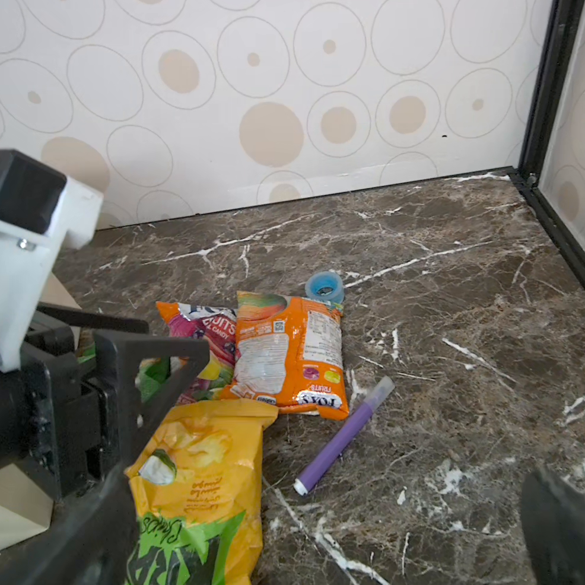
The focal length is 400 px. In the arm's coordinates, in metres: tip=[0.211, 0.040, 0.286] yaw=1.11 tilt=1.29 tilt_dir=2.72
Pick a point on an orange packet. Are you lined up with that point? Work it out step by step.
Orange packet: pixel (290, 340)
Going straight down, the gripper lands: below the picture
Error right in the picture ~ -0.075 m
Error up in the picture ~ 0.227 m
Picture right, in the arm's axes = (cos(yaw), sin(yaw)) = (cos(1.11), sin(1.11)) = (0.445, 0.896)
Picture up, in the arm's axes = (-sin(yaw), cos(yaw)) = (-0.896, 0.445)
Move = error right * picture right + error up * picture up = -0.075 * (0.445, 0.896) + 0.227 * (-0.896, 0.445) = (-0.237, 0.034) m
Goal = tip + move = (0.211, 0.040) + (-0.237, 0.034) = (-0.026, 0.074) m
Distance to move = sqrt((-0.237)**2 + 0.034**2) = 0.239 m
Lined up (within 0.02 m)? 0.239 >= 0.02, so no
